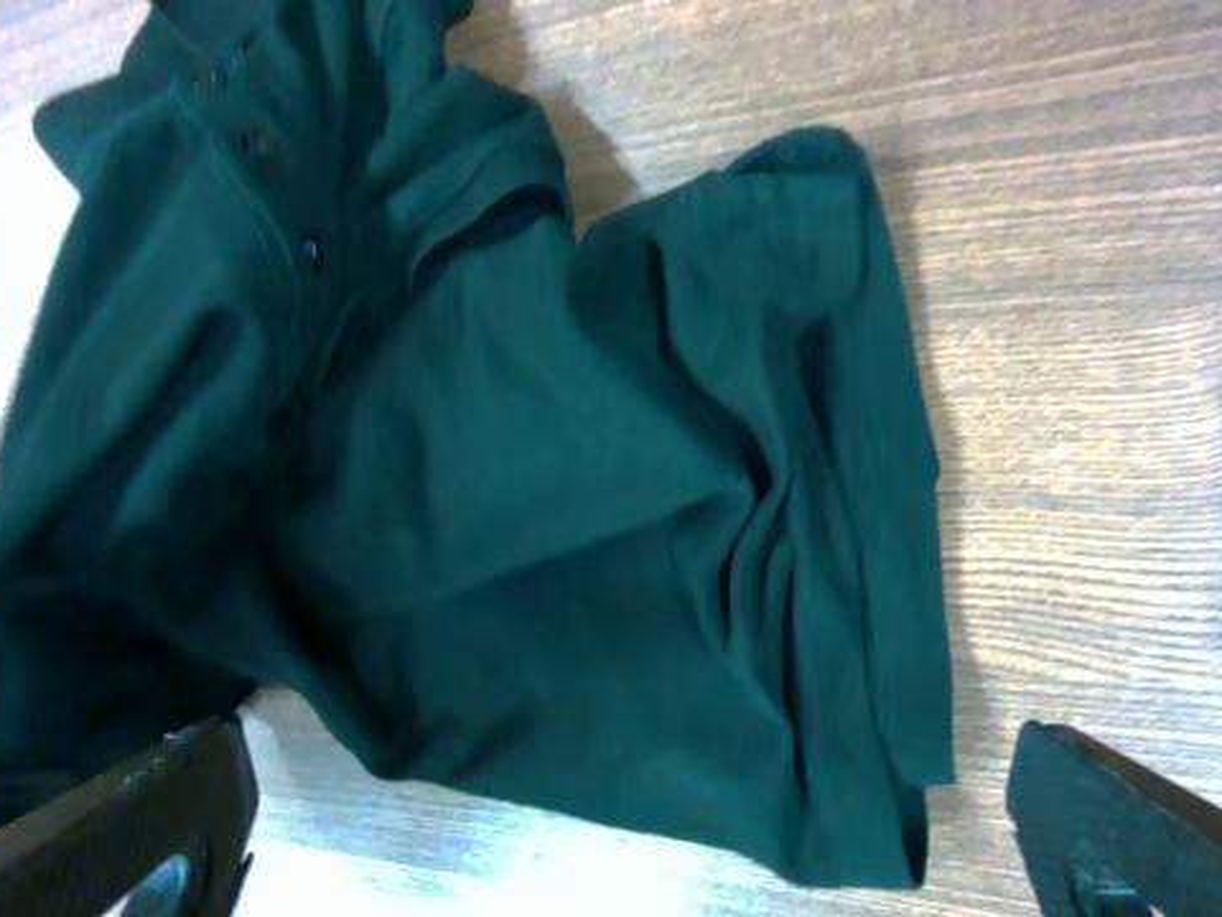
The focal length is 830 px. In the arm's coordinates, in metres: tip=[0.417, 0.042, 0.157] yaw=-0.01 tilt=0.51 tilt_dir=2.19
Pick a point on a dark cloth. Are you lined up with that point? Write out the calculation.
Dark cloth: at (462, 469)
Going straight down, the gripper lands at: (817, 568)
Offset right in the picture: about -0.108 m
Offset up in the picture: about 0.027 m
Picture right, in the arm's axes = (cos(yaw), sin(yaw)) = (cos(-0.01), sin(-0.01)) = (1.000, -0.010)
Picture up, in the arm's axes = (-sin(yaw), cos(yaw)) = (0.010, 1.000)
Move = offset right * picture right + offset up * picture up = -0.108 * (1.000, -0.010) + 0.027 * (0.010, 1.000) = (-0.108, 0.028) m
New position = tip + move = (0.417, 0.042) + (-0.108, 0.028) = (0.309, 0.070) m
Distance to move = sqrt((-0.108)^2 + 0.028^2) = 0.112 m
Lined up (within 0.02 m)? 0.112 >= 0.02, so no
